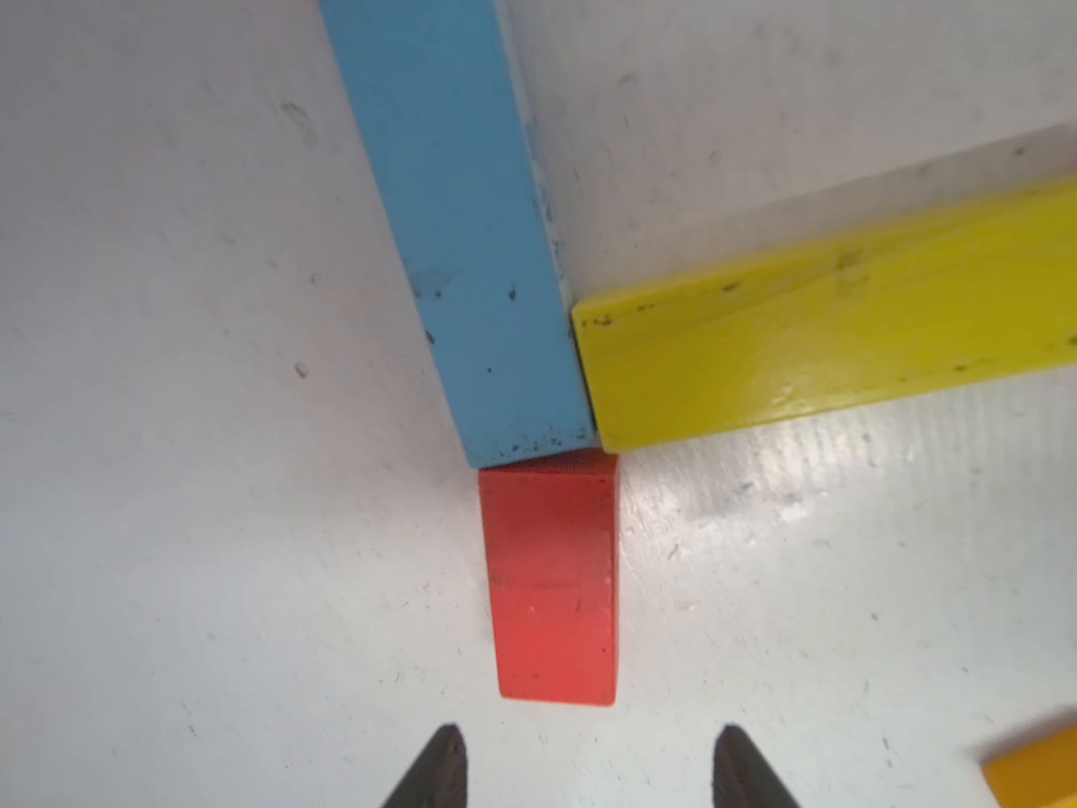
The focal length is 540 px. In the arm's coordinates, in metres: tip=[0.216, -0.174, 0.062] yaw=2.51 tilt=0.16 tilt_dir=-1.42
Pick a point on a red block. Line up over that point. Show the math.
Red block: at (547, 502)
Going straight down, the gripper lands at: (574, 621)
Offset right in the picture: about -0.006 m
Offset up in the picture: about 0.028 m
Picture right, in the arm's axes = (cos(yaw), sin(yaw)) = (cos(2.51), sin(2.51)) = (-0.807, 0.590)
Picture up, in the arm's axes = (-sin(yaw), cos(yaw)) = (-0.590, -0.807)
Move = offset right * picture right + offset up * picture up = -0.006 * (-0.807, 0.590) + 0.028 * (-0.590, -0.807) = (-0.012, -0.026) m
Goal = tip + move = (0.216, -0.174) + (-0.012, -0.026) = (0.204, -0.200) m
Length of the move = sqrt((-0.012)^2 + (-0.026)^2) = 0.029 m
Lined up before the move (within 0.02 m)? 0.029 >= 0.02, so no
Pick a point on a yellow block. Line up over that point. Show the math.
Yellow block: at (952, 296)
Going straight down, the gripper lands at: (574, 621)
Offset right in the picture: about 0.062 m
Offset up in the picture: about 0.069 m
Picture right, in the arm's axes = (cos(yaw), sin(yaw)) = (cos(2.51), sin(2.51)) = (-0.807, 0.590)
Picture up, in the arm's axes = (-sin(yaw), cos(yaw)) = (-0.590, -0.807)
Move = offset right * picture right + offset up * picture up = 0.062 * (-0.807, 0.590) + 0.069 * (-0.590, -0.807) = (-0.091, -0.019) m
Goal = tip + move = (0.216, -0.174) + (-0.091, -0.019) = (0.125, -0.193) m
Length of the move = sqrt((-0.091)^2 + (-0.019)^2) = 0.093 m
Lined up before the move (within 0.02 m)? 0.093 >= 0.02, so no
